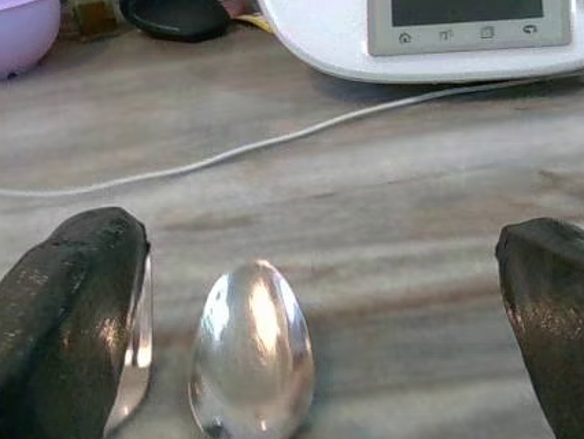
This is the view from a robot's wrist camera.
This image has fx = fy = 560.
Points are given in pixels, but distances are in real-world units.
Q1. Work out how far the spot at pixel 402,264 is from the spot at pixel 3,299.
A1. 179 millimetres

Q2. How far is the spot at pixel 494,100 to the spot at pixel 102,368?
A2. 331 millimetres

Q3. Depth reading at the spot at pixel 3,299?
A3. 67 millimetres

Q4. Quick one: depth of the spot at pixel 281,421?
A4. 161 millimetres

